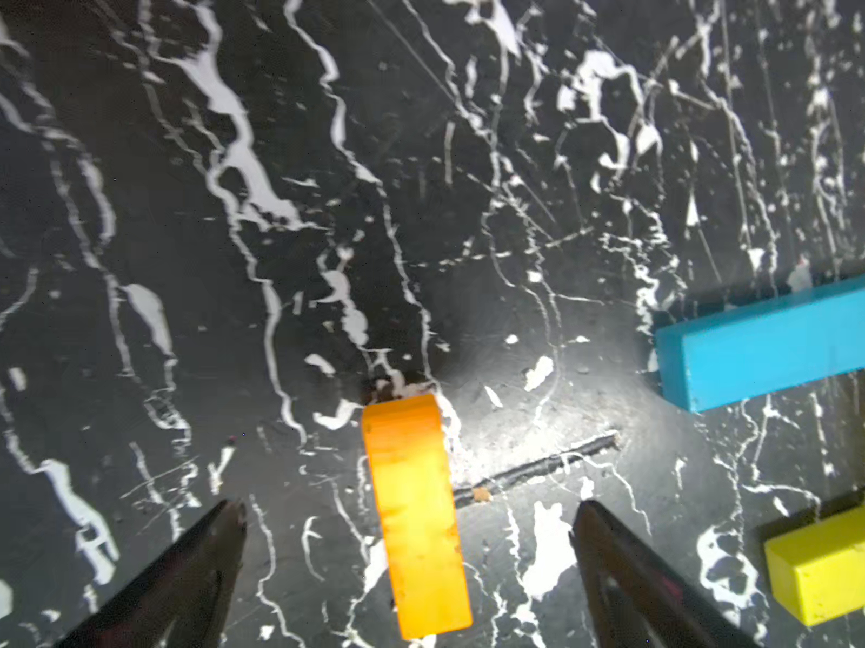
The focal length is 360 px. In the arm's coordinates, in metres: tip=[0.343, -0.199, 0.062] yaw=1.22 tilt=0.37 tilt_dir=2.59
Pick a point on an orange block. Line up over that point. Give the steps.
Orange block: pixel (415, 517)
Spot straight below the gripper: (407, 458)
Offset right in the image ~ 0.003 m
Offset up in the image ~ -0.021 m
Image right, in the arm's axes = (cos(yaw), sin(yaw)) = (cos(1.22), sin(1.22)) = (0.344, 0.939)
Image up, in the arm's axes = (-sin(yaw), cos(yaw)) = (-0.939, 0.344)
Move = offset right * image right + offset up * image up = 0.003 * (0.344, 0.939) + (-0.021) * (-0.939, 0.344) = (0.021, -0.004) m
New position = tip + move = (0.343, -0.199) + (0.021, -0.004) = (0.364, -0.203) m
Length of the move = sqrt(0.021**2 + (-0.004)**2) = 0.021 m
Lined up to begin with (within 0.02 m)? 0.021 >= 0.02, so no
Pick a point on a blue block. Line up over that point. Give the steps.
Blue block: pixel (785, 343)
Spot straight below the gripper: (407, 458)
Offset right in the image ~ 0.139 m
Offset up in the image ~ 0.037 m
Image right, in the arm's axes = (cos(yaw), sin(yaw)) = (cos(1.22), sin(1.22)) = (0.344, 0.939)
Image up, in the arm's axes = (-sin(yaw), cos(yaw)) = (-0.939, 0.344)
Move = offset right * image right + offset up * image up = 0.139 * (0.344, 0.939) + 0.037 * (-0.939, 0.344) = (0.013, 0.143) m
New position = tip + move = (0.343, -0.199) + (0.013, 0.143) = (0.356, -0.056) m
Length of the move = sqrt(0.013**2 + 0.143**2) = 0.144 m
Lined up to begin with (within 0.02 m)? 0.144 >= 0.02, so no
